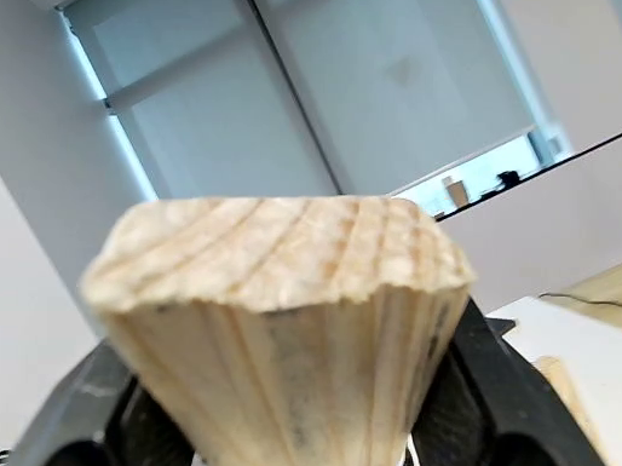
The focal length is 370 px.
Checking: how far is the spot at (356, 208) from my camera right now in centimetres?

6.7

Is the spot at (304, 212) less than 2.9 cm from the camera? Yes or no?

no

Depth of the spot at (306, 409) from the viewer in centimetres?

5.8

Find the depth of the spot at (266, 202). Measure in centimetres.

6.7

From this vantage point, how far off is the spot at (420, 433) in centimetres?

6.9

what depth is the spot at (343, 415) at
Measure in centimetres.

6.0

What's the distance to the spot at (310, 403) from the camera position in centimetres?

5.8

